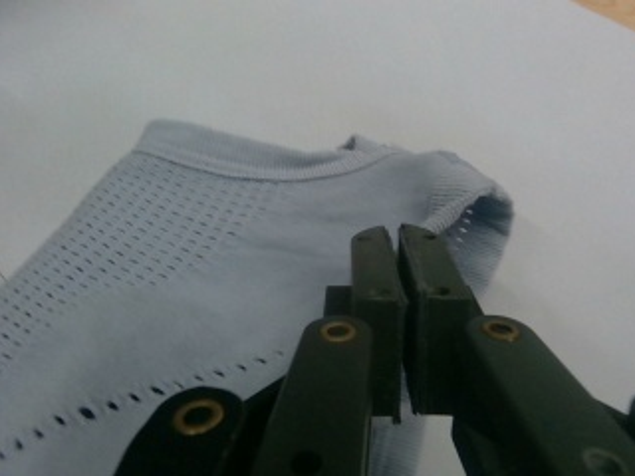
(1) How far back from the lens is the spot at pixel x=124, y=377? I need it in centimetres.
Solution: 12.4 centimetres
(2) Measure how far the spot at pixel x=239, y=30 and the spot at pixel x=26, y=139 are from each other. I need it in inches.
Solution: 4.4 inches
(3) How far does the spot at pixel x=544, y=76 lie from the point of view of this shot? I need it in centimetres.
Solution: 20.3 centimetres
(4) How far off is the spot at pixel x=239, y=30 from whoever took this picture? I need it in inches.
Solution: 8.9 inches
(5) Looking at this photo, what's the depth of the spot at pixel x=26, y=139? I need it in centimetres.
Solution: 19.4 centimetres
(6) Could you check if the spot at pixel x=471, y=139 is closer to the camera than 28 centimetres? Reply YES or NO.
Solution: YES
